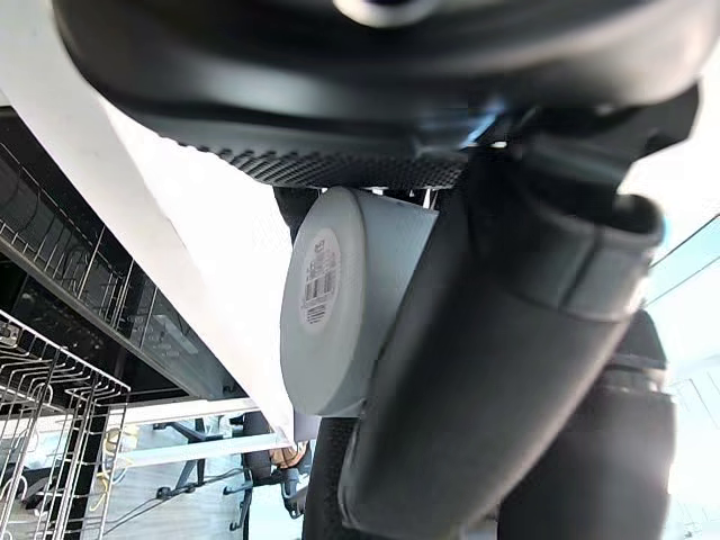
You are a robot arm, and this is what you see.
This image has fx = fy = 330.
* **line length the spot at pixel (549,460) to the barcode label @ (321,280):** 6.1 cm.
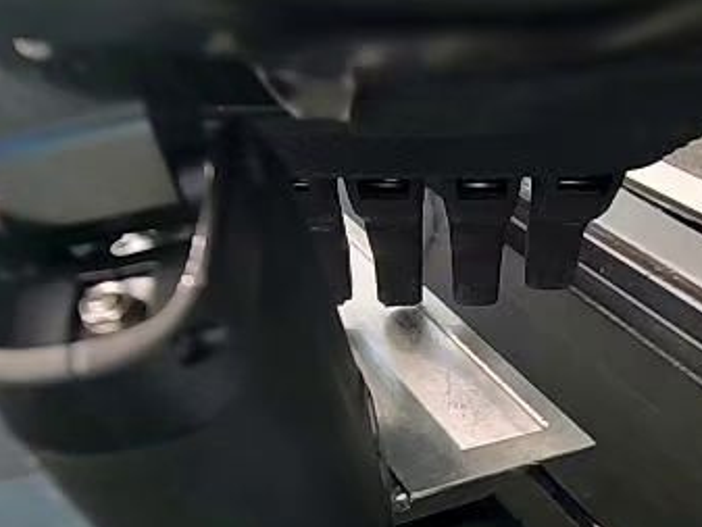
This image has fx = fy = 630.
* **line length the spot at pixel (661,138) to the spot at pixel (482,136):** 1.9 cm.
